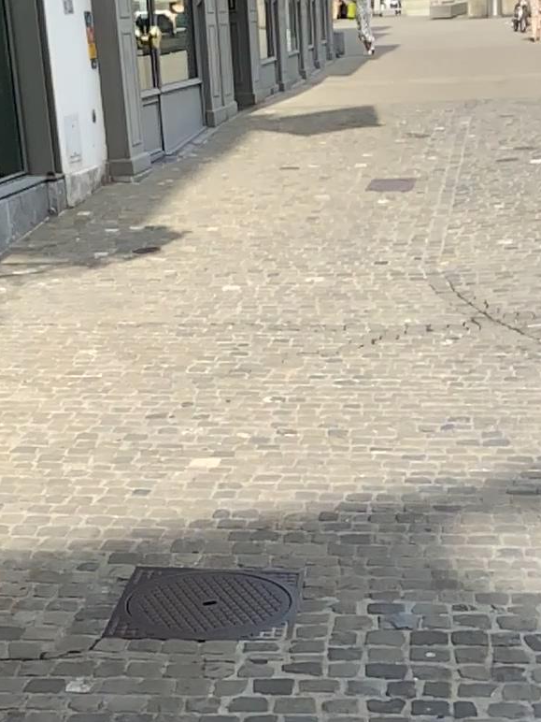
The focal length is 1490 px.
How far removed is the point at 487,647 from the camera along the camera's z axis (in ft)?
12.6

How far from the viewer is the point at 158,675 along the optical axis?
3707mm

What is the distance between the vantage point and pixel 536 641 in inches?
152

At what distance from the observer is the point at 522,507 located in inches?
192
